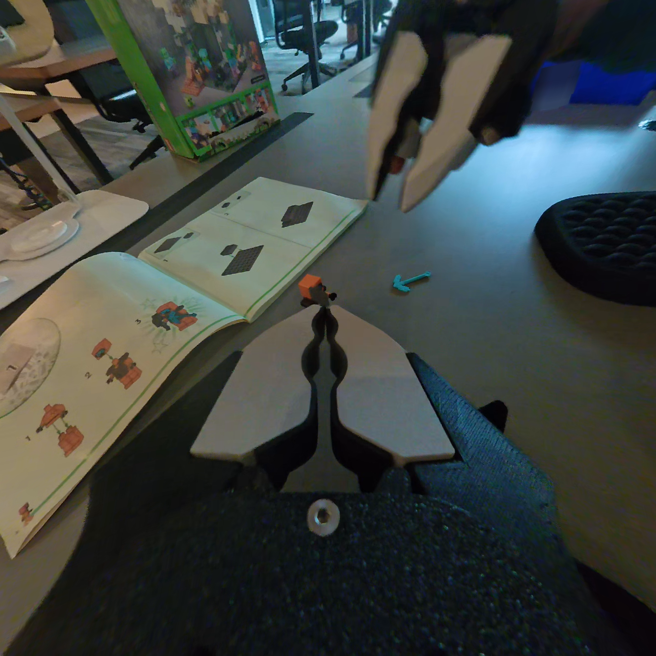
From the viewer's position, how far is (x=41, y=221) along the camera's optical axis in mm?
376

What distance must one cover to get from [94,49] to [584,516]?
2.004 metres

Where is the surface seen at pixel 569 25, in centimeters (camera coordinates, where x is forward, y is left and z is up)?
(16.6, -14.6, 18.2)

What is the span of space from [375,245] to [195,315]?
0.585ft

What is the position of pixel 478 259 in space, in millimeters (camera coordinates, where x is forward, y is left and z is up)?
(248, -136, 62)

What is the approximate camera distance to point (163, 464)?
61 millimetres

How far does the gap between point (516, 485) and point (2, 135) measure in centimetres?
178.7

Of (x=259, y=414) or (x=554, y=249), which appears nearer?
(x=259, y=414)

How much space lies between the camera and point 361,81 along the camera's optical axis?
0.768 metres

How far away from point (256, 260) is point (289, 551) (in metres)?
0.263

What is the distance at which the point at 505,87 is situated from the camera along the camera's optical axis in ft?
0.470

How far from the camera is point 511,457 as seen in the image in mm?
64

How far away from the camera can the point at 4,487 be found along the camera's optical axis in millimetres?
171

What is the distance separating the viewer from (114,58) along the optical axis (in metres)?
1.231

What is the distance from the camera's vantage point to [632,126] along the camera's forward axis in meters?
0.360

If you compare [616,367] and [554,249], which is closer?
[616,367]

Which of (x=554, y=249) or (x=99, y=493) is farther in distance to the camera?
(x=554, y=249)
